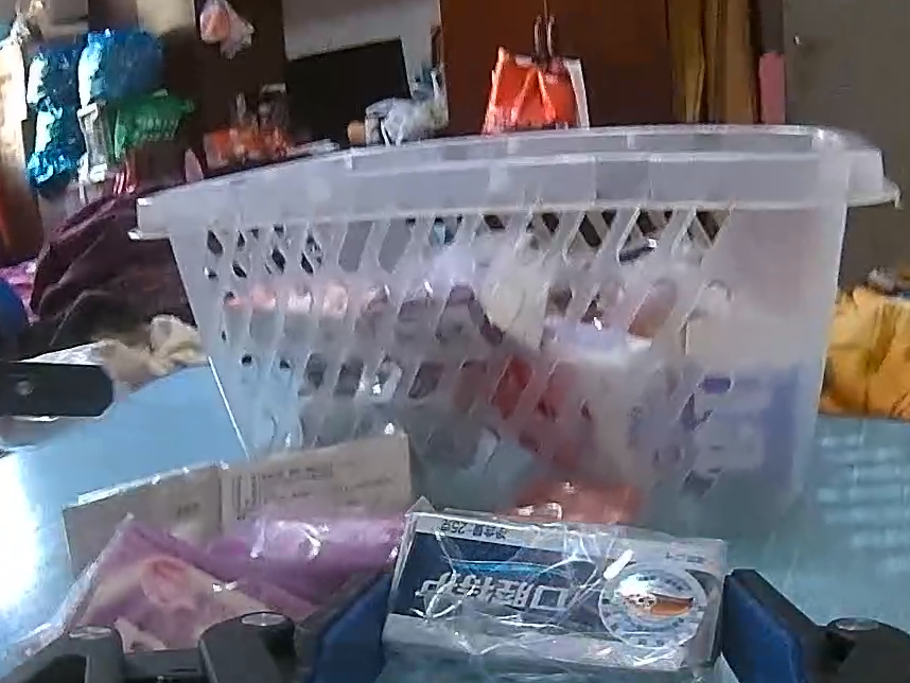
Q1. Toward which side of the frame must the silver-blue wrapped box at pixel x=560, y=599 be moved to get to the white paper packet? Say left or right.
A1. Left

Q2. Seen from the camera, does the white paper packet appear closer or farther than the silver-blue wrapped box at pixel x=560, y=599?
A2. Farther

